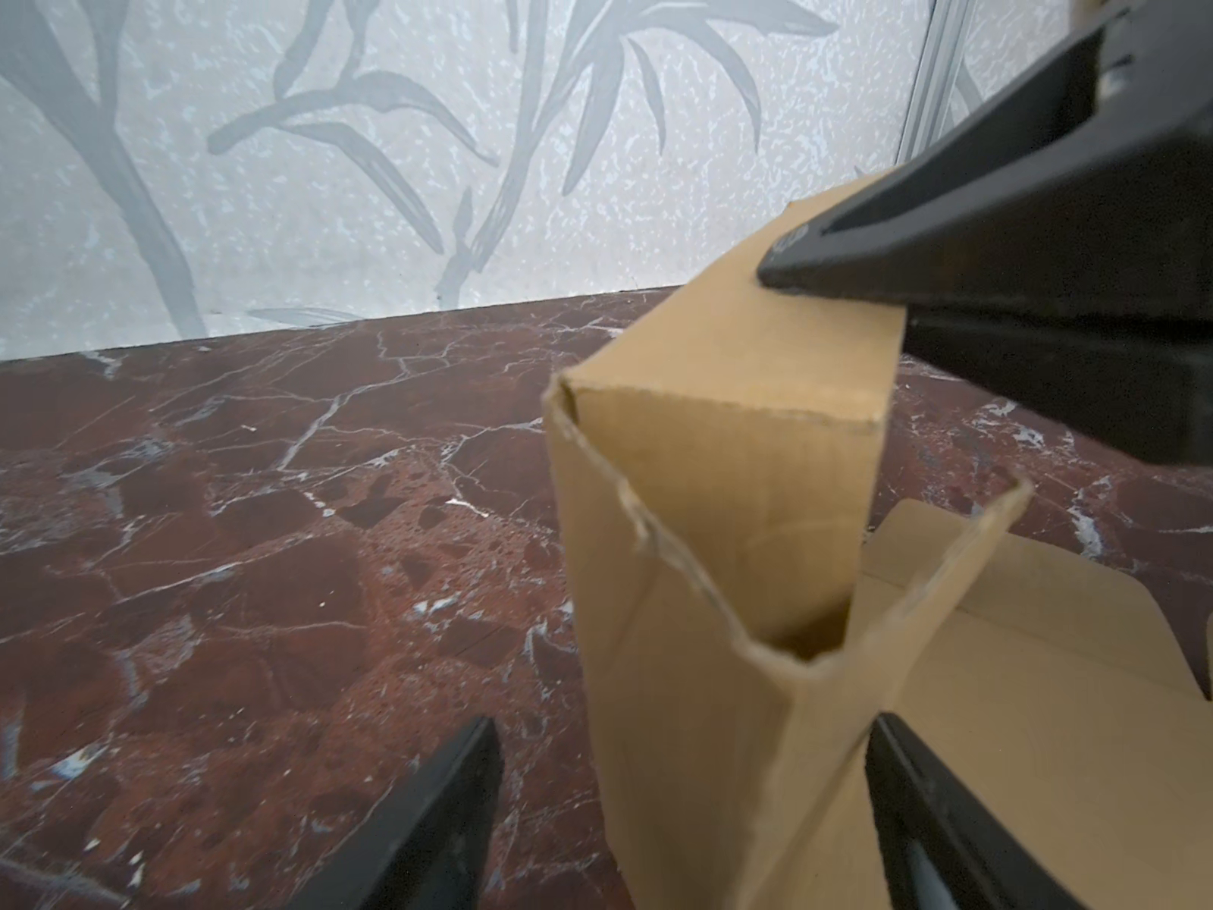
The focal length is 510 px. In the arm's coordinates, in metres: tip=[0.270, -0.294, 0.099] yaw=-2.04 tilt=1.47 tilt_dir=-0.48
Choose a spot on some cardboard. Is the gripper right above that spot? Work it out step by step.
Cardboard: at (744, 472)
Going straight down, the gripper lands: below the image
Error right in the image: about 0.004 m
Error up in the image: about 0.008 m
Image right, in the arm's axes = (cos(yaw), sin(yaw)) = (cos(-2.04), sin(-2.04)) = (-0.452, -0.892)
Image up, in the arm's axes = (-sin(yaw), cos(yaw)) = (0.892, -0.452)
Move = error right * image right + error up * image up = 0.004 * (-0.452, -0.892) + 0.008 * (0.892, -0.452) = (0.005, -0.007) m
Goal = tip + move = (0.270, -0.294) + (0.005, -0.007) = (0.275, -0.301) m
Length of the move = sqrt(0.005^2 + (-0.007)^2) = 0.009 m
Lined up (within 0.02 m)? 0.009 < 0.02, so yes
